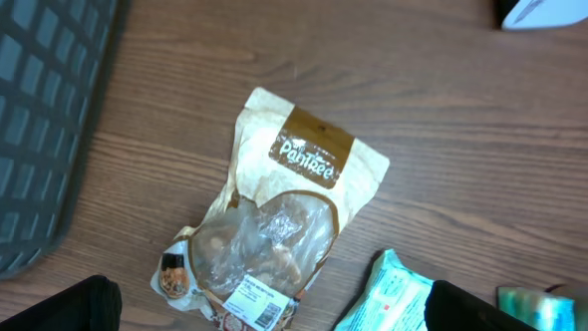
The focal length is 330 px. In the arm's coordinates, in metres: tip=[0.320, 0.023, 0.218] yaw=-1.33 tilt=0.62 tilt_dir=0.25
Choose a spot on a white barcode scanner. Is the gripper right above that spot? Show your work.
White barcode scanner: at (524, 18)
Where the gripper would land: (269, 254)
Gap right in the picture ≈ 0.256 m
Gap up in the picture ≈ 0.239 m
Picture right, in the arm's axes = (cos(yaw), sin(yaw)) = (cos(-1.33), sin(-1.33)) = (0.238, -0.971)
Picture up, in the arm's axes = (-sin(yaw), cos(yaw)) = (0.971, 0.238)
Move = gap right × picture right + gap up × picture up = 0.256 × (0.238, -0.971) + 0.239 × (0.971, 0.238) = (0.293, -0.192) m
Goal = tip + move = (0.320, 0.023) + (0.293, -0.192) = (0.613, -0.169) m
Length of the move = √(0.293² + (-0.192)²) = 0.350 m
Lined up (within 0.02 m)? 0.350 ≥ 0.02, so no
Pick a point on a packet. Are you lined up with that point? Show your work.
Packet: at (241, 263)
Where the gripper would land: (269, 254)
Gap right in the picture ≈ -0.025 m
Gap up in the picture ≈ -0.008 m
Picture right, in the arm's axes = (cos(yaw), sin(yaw)) = (cos(-1.33), sin(-1.33)) = (0.238, -0.971)
Picture up, in the arm's axes = (-sin(yaw), cos(yaw)) = (0.971, 0.238)
Move = gap right × picture right + gap up × picture up = -0.025 × (0.238, -0.971) + (-0.008) × (0.971, 0.238) = (-0.014, 0.022) m
Goal = tip + move = (0.320, 0.023) + (-0.014, 0.022) = (0.306, 0.045) m
Length of the move = √((-0.014)² + 0.022²) = 0.026 m
Lined up (within 0.02 m)? 0.026 ≥ 0.02, so no
